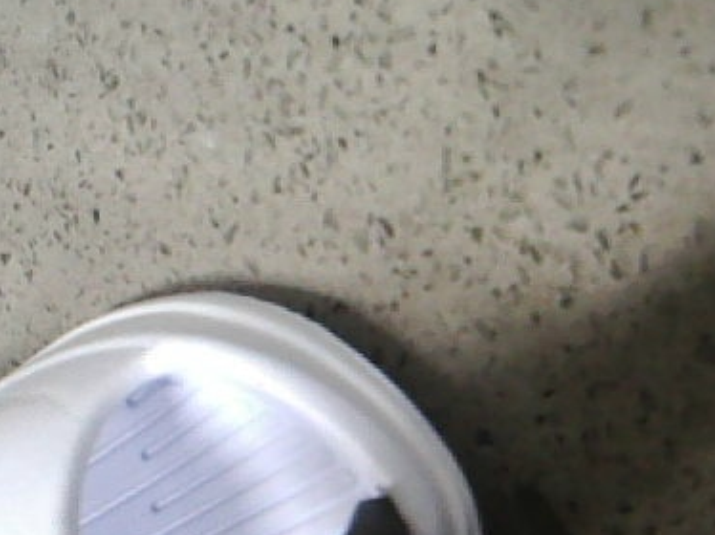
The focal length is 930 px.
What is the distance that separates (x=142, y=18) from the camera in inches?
6.63

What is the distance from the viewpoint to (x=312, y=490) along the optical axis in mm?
131

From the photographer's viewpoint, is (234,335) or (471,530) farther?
(234,335)

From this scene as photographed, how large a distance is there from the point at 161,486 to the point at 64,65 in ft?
0.270

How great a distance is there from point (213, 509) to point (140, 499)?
16 millimetres

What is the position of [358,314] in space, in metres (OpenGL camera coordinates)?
(0.000, -0.007, -0.142)

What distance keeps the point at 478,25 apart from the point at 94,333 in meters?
0.086

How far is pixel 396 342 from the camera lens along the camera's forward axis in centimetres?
13.8

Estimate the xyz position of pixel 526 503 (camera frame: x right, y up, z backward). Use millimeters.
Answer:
(20, -28, -107)

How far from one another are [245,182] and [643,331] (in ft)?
0.235

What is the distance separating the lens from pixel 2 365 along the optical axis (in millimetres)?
205

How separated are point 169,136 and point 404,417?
70 mm

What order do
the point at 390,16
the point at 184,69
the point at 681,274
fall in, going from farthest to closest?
1. the point at 184,69
2. the point at 390,16
3. the point at 681,274

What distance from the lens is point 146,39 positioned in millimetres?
168

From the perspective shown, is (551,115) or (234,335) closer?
(551,115)

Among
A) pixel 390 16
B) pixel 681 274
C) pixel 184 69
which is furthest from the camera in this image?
pixel 184 69

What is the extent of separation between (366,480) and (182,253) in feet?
0.212

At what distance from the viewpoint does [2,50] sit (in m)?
0.195

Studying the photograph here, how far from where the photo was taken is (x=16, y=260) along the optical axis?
19.8cm

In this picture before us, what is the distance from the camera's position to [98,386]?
0.489 feet

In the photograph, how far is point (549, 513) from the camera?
0.103m

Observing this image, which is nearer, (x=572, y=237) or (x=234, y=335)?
(x=572, y=237)

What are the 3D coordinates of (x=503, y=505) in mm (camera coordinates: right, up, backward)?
(20, -33, -128)
